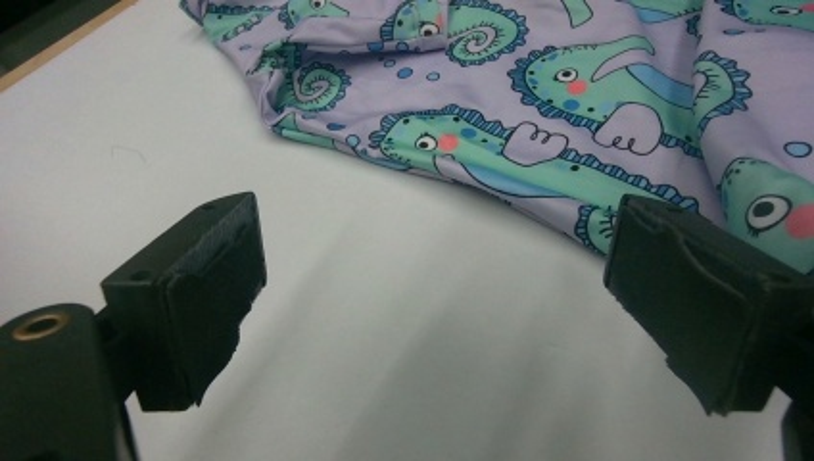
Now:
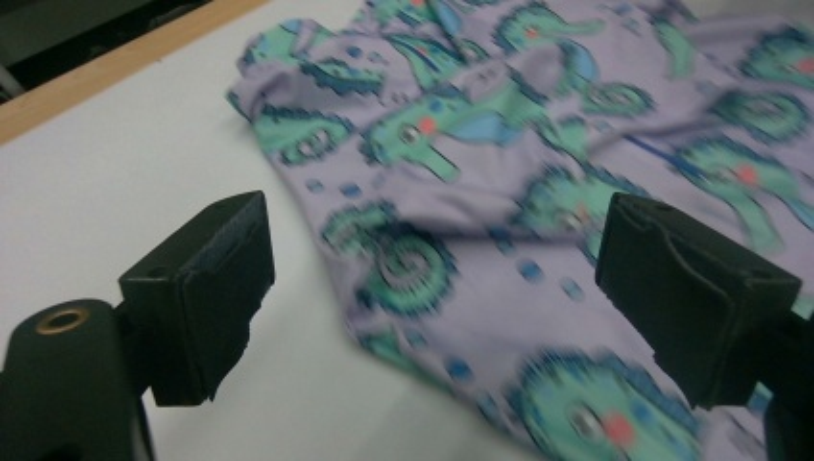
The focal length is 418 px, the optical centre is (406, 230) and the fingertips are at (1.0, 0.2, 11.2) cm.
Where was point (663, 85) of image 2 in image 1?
out of view
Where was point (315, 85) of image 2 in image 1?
out of view
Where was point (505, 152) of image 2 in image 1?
out of view
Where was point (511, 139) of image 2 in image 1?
out of view
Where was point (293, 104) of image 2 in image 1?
[232, 2]
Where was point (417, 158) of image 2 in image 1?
[321, 14]
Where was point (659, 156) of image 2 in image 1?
out of view
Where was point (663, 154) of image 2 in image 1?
out of view
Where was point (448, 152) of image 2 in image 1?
[344, 4]
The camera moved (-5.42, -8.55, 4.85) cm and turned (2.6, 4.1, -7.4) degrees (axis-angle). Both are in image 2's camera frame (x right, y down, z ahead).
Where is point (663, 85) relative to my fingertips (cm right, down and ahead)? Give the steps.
In image 1: out of view, so can't triangulate
Depth ≈ 22.6 cm
Right of the camera ≈ 14.0 cm
Down from the camera ≈ -8.0 cm
Offset = (right, down, depth) − fingertips = (14.0, -8.0, 22.6) − (1.0, 0.2, 11.2) = (13.0, -8.2, 11.4) cm
Between the fingers? no
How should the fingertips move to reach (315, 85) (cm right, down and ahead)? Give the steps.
In image 1: out of view, so can't triangulate
Depth ≈ 22.4 cm
Right of the camera = (x − centre x) × depth / focal length = (315 − 406) × 22.4 / 418 = -4.9 cm
Down from the camera = (y − centre y) × depth / focal length = (85 − 230) × 22.4 / 418 = -7.8 cm
Offset = (right, down, depth) − fingertips = (-4.9, -7.8, 22.4) − (1.0, 0.2, 11.2) = (-5.9, -8.0, 11.2) cm
Between the fingers? no
